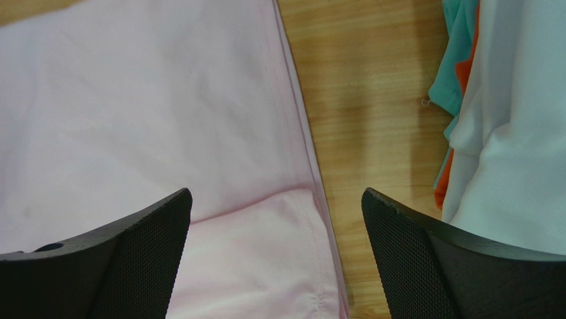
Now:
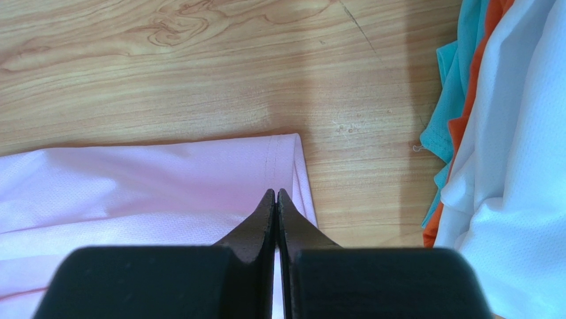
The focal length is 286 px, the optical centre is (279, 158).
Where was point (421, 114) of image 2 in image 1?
[429, 70]
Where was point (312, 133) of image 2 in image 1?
[320, 91]
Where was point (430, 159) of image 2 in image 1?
[439, 116]
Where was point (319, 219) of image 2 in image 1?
[327, 181]
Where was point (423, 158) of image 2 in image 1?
[432, 115]
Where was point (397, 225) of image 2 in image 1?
[408, 186]
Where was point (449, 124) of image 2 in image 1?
[456, 67]
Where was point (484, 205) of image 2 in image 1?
[493, 136]
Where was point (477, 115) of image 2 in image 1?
[481, 40]
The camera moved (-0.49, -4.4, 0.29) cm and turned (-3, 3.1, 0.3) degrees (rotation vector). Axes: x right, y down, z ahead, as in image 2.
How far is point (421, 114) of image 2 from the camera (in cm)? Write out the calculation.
Match in image 1: (429, 70)
Lens distortion: small
Without the rotation = (429, 70) rotated by (3, -3.1, -0.3) degrees = (412, 55)
Disparity in y = 55 - 114 = -59 px
Pixels from centre = 55 - 158 = -103 px
Depth = (focal length * move down - pixels from centre * move ahead) / disparity = (286 * (-4.4) - (-103) * 0.29) / (-59) = (-1258.4 - (-29.87)) / (-59) = -1228.53 / (-59) = 20.8 cm
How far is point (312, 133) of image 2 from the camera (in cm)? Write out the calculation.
Match in image 1: (320, 91)
Lens distortion: small
Without the rotation = (320, 91) rotated by (3, -3.1, -0.3) degrees = (304, 75)
Disparity in y = 75 - 133 = -58 px
Pixels from centre = 75 - 158 = -83 px
Depth = (focal length * move down - pixels from centre * move ahead) / disparity = (286 * (-4.4) - (-83) * 0.29) / (-58) = (-1258.4 - (-24.07)) / (-58) = -1234.33 / (-58) = 21.3 cm
